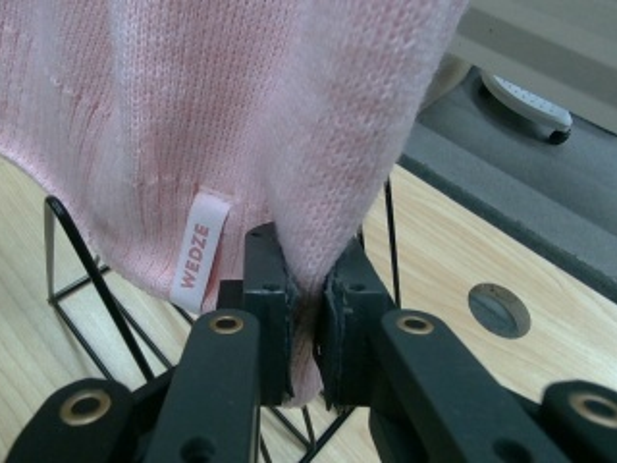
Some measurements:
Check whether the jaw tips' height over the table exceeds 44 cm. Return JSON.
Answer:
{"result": false}
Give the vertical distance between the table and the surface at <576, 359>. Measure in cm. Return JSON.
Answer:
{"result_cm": 0}
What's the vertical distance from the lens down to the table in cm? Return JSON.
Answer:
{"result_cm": 27}
